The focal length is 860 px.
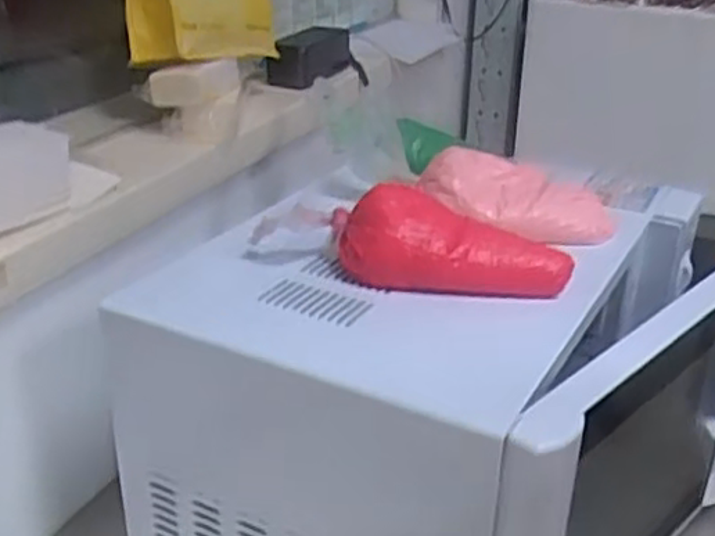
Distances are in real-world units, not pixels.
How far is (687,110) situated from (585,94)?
0.556 ft

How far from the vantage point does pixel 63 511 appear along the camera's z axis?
2.401ft

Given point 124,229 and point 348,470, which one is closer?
point 348,470

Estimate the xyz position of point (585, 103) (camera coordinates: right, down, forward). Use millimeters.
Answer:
(355, -257, 1340)

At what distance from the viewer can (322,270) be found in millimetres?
648

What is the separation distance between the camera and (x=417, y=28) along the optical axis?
4.453 ft

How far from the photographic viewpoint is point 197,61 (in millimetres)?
848

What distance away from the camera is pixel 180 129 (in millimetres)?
844

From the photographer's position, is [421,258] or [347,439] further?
[421,258]

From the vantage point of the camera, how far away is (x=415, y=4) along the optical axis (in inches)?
55.41

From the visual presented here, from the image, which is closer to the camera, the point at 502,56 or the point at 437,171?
the point at 437,171

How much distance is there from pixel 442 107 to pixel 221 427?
86.5cm

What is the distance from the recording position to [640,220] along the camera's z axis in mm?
758

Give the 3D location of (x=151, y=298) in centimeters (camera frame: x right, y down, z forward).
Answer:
(-14.3, 2.1, 60.3)

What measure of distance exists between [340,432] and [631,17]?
996 millimetres

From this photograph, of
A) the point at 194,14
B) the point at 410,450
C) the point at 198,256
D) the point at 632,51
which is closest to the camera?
the point at 410,450

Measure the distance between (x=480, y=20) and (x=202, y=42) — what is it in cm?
74.9

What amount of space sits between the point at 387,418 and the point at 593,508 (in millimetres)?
248

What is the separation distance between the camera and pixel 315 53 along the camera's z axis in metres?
1.044

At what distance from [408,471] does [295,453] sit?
8.1cm

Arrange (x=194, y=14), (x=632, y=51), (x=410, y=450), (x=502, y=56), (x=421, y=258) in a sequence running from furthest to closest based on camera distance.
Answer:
(x=502, y=56), (x=632, y=51), (x=194, y=14), (x=421, y=258), (x=410, y=450)

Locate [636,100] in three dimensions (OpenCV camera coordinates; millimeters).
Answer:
(435, -261, 1339)

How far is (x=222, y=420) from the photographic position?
0.583 m
